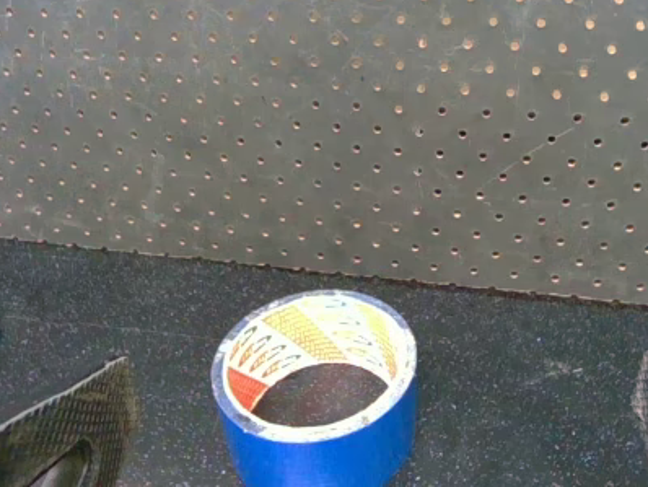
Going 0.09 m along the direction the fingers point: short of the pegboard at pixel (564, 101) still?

yep

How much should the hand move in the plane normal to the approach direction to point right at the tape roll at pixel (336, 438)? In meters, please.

It's 0.021 m to the left and 0.103 m down.

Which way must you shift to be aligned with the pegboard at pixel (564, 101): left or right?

Right, judging by the image.

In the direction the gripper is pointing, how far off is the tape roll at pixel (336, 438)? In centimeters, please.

6.2 cm in the pointing direction.

